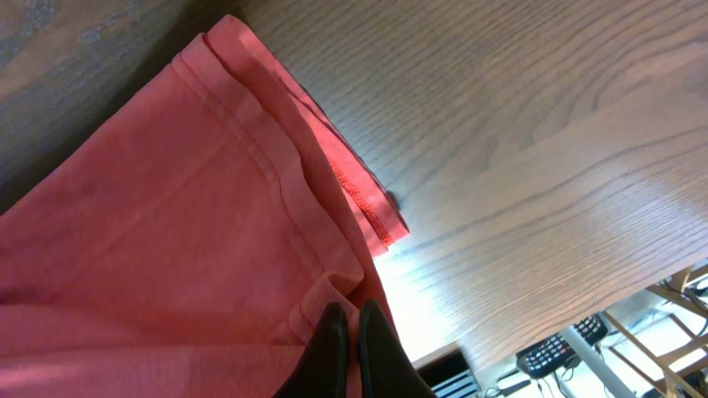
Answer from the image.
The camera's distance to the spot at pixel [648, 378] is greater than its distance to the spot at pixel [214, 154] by 193.2 cm.
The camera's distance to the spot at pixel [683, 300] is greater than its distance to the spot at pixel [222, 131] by 149.2 cm.
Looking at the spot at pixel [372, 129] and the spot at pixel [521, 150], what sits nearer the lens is the spot at pixel [372, 129].
